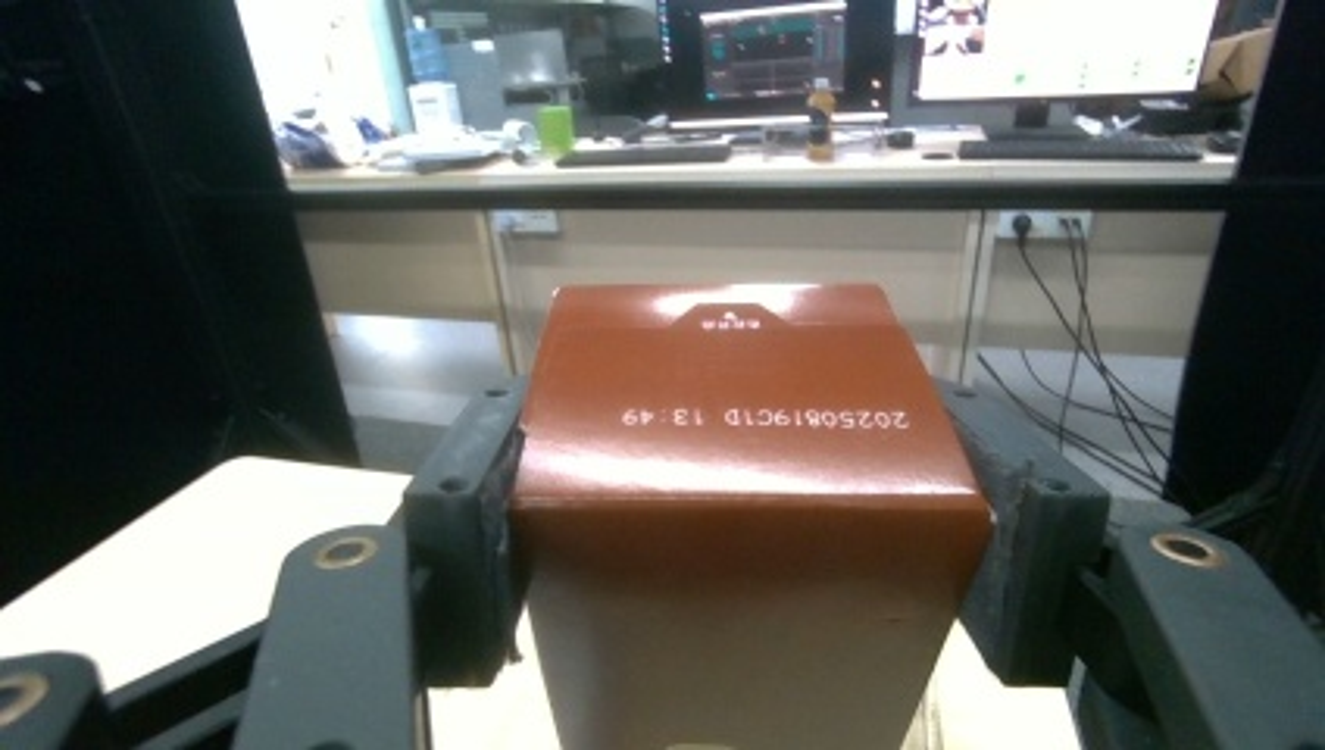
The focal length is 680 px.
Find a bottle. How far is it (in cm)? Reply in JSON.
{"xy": [820, 101], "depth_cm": 151.8}
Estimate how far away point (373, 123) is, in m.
2.08
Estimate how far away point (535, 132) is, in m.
1.88
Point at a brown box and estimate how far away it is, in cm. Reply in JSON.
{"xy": [751, 510], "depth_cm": 6.7}
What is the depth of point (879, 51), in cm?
168.0
